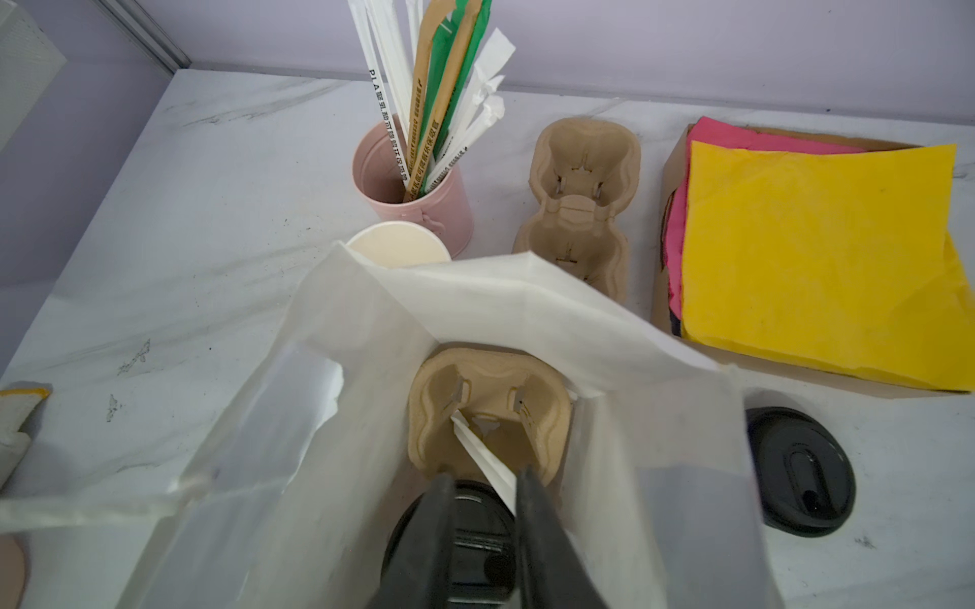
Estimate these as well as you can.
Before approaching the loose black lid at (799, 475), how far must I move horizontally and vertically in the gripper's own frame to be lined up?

In gripper coordinates, pointing the fingers straight at the loose black lid at (799, 475) calls for a shift of 249 mm right and 149 mm down.

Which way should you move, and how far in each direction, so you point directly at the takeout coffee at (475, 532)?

Go 2 mm left and 111 mm down.

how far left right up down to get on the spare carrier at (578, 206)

Shift 97 mm right and 10 mm up.

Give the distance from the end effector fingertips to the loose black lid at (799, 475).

Around 312 mm to the loose black lid at (799, 475).

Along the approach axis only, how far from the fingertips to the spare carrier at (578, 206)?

The spare carrier at (578, 206) is 270 mm ahead.

